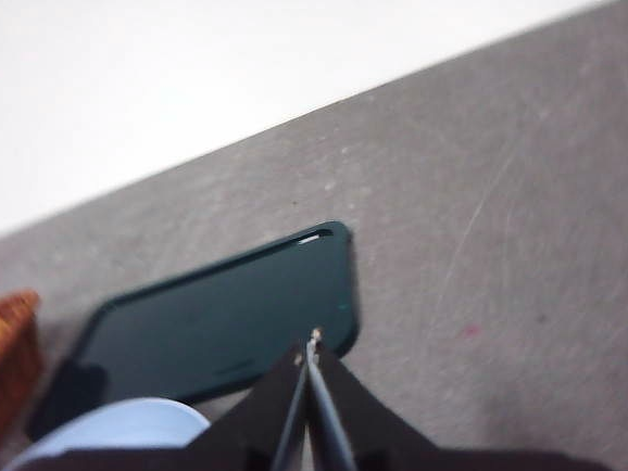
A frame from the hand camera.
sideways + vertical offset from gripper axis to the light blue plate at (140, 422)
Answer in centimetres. It's 10cm left and 13cm down in the gripper's frame.
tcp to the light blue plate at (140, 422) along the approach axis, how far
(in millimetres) Approximately 141mm.
